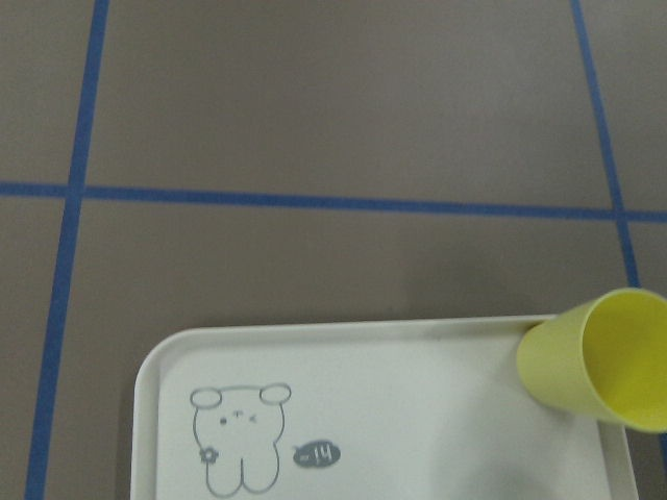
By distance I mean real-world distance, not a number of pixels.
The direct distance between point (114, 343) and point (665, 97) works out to 0.482 m.
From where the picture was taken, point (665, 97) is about 0.423 m away.
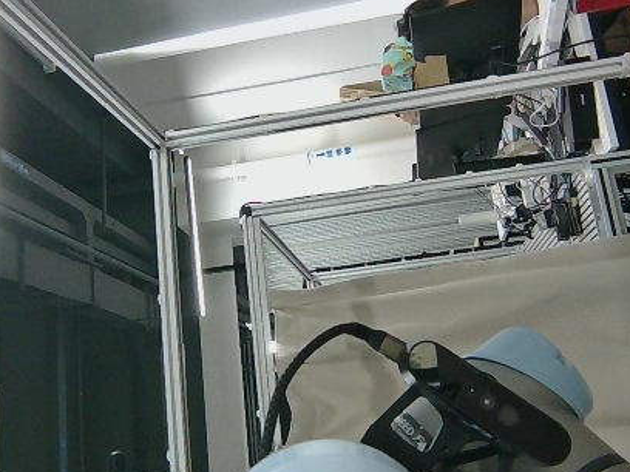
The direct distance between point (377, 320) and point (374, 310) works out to 0.025 m.
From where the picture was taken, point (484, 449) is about 0.361 m away.
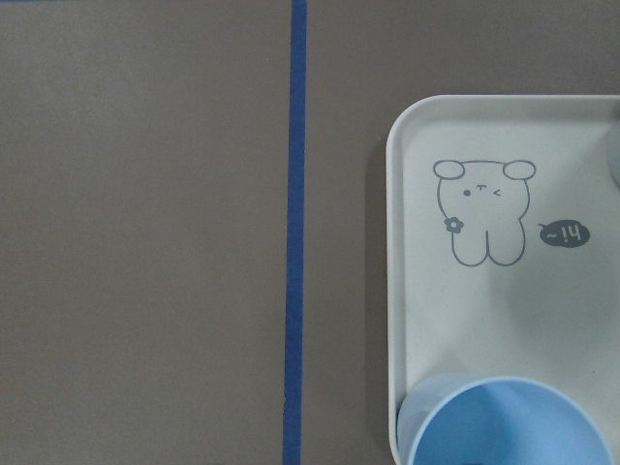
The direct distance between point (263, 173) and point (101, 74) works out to 0.124 m.
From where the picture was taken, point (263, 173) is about 0.271 m away.
